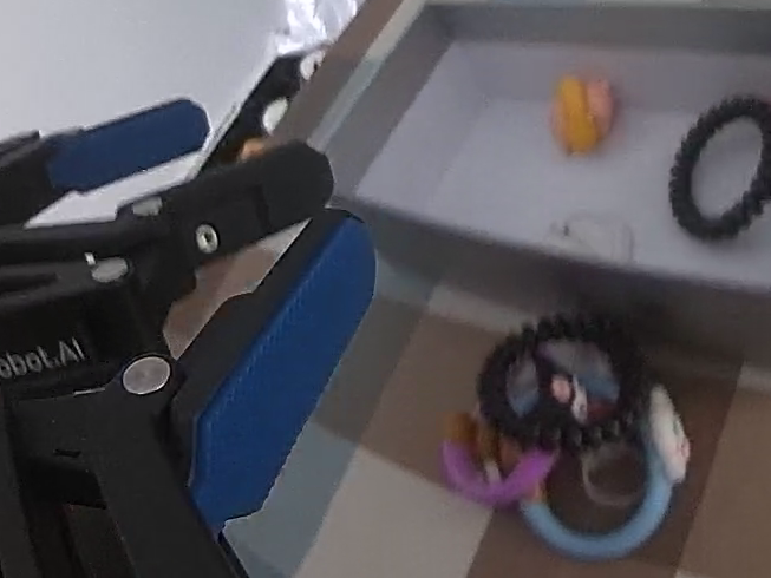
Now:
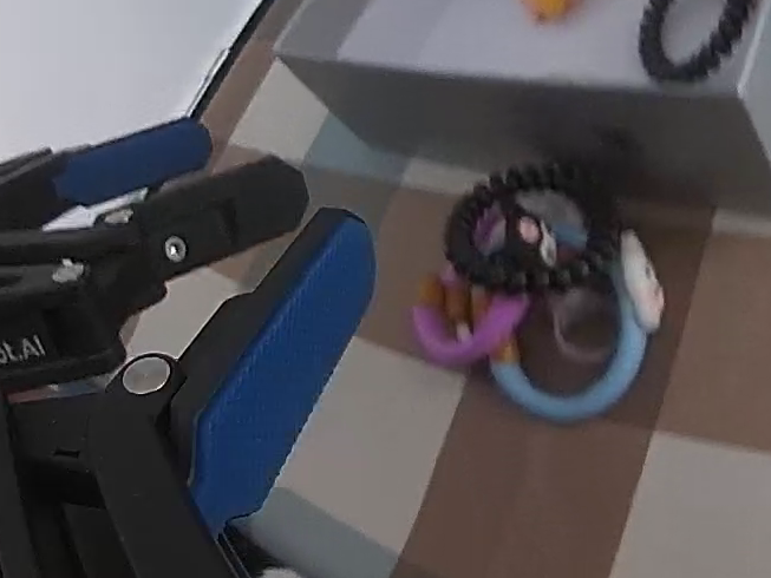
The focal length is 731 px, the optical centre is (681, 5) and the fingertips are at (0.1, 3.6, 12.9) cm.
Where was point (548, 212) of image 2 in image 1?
[578, 362]
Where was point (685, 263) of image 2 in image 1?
[711, 416]
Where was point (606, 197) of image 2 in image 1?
[634, 346]
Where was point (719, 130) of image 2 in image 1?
[752, 310]
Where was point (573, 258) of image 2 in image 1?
[604, 417]
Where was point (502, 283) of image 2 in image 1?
[535, 439]
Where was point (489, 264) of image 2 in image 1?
[523, 422]
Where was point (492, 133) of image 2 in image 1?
[523, 273]
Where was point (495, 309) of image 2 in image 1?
[526, 460]
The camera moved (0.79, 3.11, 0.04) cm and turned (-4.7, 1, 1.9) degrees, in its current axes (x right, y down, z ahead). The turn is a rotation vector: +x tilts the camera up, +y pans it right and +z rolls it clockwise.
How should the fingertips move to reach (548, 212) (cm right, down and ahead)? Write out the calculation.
Match in image 1: (578, 362)
Lens distortion: too large to triangulate
Estimated depth ≈ 21.9 cm
Right of the camera ≈ -4.1 cm
Down from the camera ≈ 6.5 cm
Offset = (right, down, depth) - fingertips = (-4.1, 6.5, 21.9) - (0.1, 3.6, 12.9) = (-4.2, 2.9, 9.0) cm
Between the fingers? no
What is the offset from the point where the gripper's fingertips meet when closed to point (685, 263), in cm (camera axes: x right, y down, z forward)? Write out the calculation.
Match in image 1: (711, 416)
Lens distortion: too large to triangulate
Estimated depth ≈ 20.3 cm
Right of the camera ≈ 0.1 cm
Down from the camera ≈ 7.5 cm
Offset = (right, down, depth) - fingertips = (0.1, 7.5, 20.3) - (0.1, 3.6, 12.9) = (0.0, 3.9, 7.4) cm
Between the fingers? no
